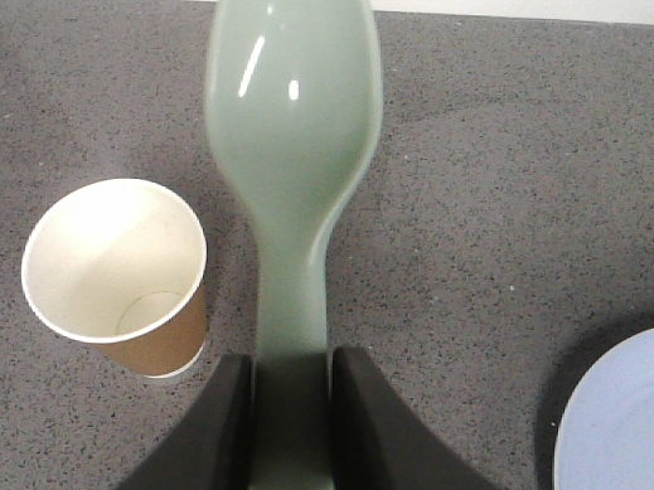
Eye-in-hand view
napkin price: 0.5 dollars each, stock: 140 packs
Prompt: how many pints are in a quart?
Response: 2 pints

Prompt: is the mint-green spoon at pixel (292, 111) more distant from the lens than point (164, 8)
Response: No

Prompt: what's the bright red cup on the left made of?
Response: it's brown, not red, and looks like paper

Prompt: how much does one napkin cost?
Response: 0.5 dollars

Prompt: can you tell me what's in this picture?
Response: a gripper holds a pale green spoon-like utensil over a speckled grey surface, with a brown paper cup on the left and part of a light-coloured round item at the right edge.

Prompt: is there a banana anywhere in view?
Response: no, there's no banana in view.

